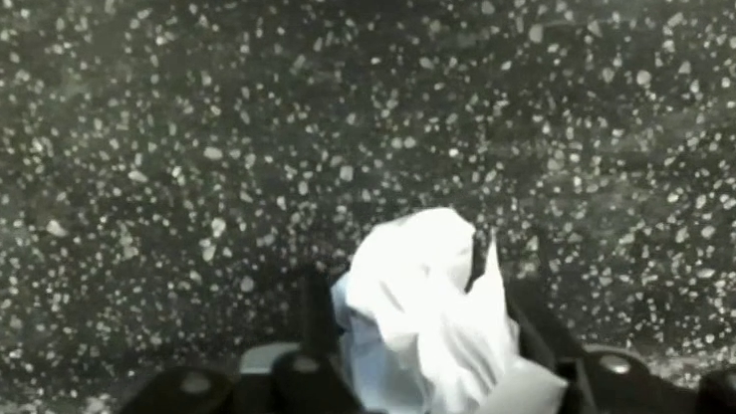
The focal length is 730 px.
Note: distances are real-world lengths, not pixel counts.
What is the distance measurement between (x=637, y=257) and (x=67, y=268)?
0.460ft

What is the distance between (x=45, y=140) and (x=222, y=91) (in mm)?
43

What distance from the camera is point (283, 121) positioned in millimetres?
165

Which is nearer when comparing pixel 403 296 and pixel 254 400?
pixel 254 400

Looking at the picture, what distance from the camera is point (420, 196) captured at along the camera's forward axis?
17.5cm

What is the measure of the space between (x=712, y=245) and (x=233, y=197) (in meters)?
0.115

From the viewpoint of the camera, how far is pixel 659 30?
16.4cm

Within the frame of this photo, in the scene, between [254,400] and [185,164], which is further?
[185,164]

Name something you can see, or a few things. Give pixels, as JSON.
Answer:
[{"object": "paper", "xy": [431, 333]}]

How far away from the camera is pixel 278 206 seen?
0.173 m

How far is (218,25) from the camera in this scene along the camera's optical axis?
15.6cm

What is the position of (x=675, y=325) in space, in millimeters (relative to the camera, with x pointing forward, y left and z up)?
(194, -77, -30)

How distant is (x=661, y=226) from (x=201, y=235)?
110mm

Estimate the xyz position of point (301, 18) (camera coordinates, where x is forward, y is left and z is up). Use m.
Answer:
(0.157, 0.015, 0.040)

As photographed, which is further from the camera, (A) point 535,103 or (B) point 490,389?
(A) point 535,103

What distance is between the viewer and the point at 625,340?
194mm

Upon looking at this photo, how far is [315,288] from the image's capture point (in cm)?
16.2

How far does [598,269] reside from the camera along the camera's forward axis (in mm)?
186
